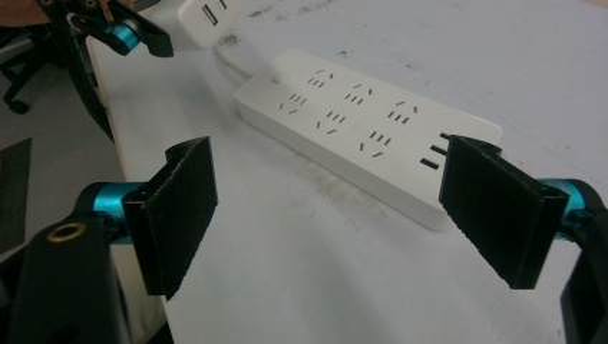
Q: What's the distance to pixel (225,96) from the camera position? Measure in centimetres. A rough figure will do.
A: Maybe 34 centimetres.
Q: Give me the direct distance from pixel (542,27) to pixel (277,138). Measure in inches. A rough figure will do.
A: Just about 12 inches.
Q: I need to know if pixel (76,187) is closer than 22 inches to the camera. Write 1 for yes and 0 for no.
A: 0
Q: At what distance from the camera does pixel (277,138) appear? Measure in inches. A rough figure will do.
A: Approximately 11 inches.
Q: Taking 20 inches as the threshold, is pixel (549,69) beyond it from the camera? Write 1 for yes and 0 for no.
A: 0
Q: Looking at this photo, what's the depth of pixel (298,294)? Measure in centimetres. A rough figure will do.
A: Pixel (298,294) sits about 21 centimetres away.
